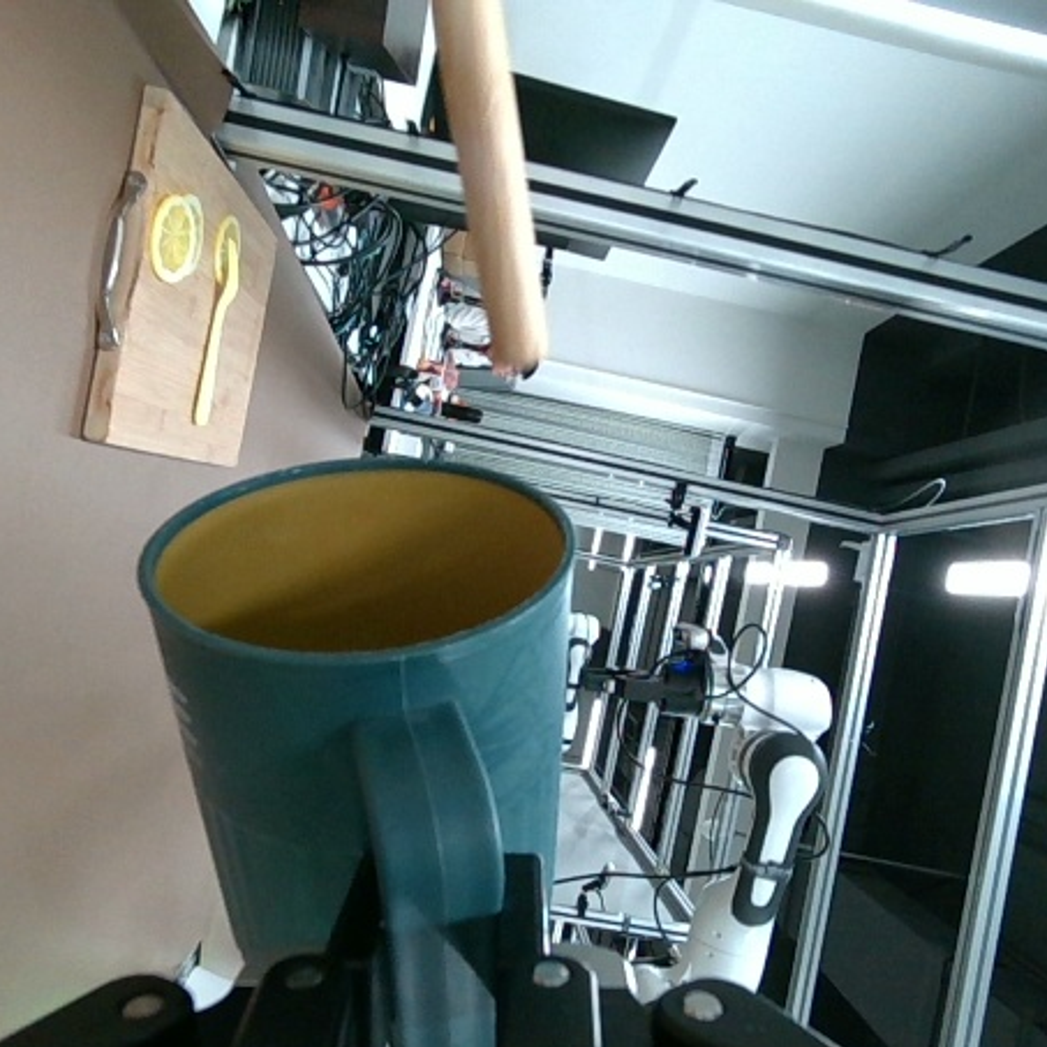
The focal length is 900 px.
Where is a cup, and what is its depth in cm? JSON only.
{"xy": [361, 613], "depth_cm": 21.0}
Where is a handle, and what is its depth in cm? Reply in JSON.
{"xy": [500, 243], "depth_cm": 13.7}
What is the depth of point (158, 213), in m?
0.609
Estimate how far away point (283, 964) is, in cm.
11.9
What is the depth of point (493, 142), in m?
0.131
